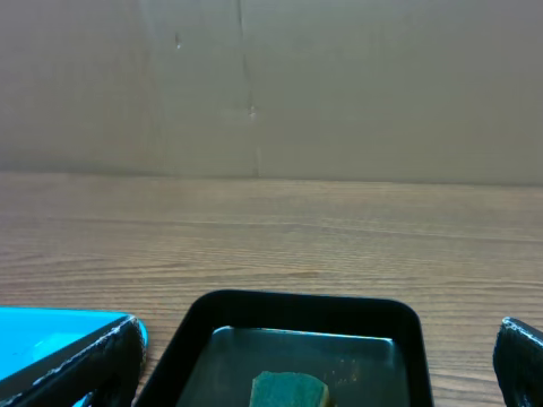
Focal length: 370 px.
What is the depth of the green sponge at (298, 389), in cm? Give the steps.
Physical span ≈ 5.1 cm
Endpoints: (252, 389), (327, 389)
Span in pixels = 327 - 252 = 75 px
Depth = focal length * physical span / span in pixels = 370 * 5.1 / 75 = 25.2 cm
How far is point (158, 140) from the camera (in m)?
0.640
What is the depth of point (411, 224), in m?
0.499
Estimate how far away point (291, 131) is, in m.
0.603
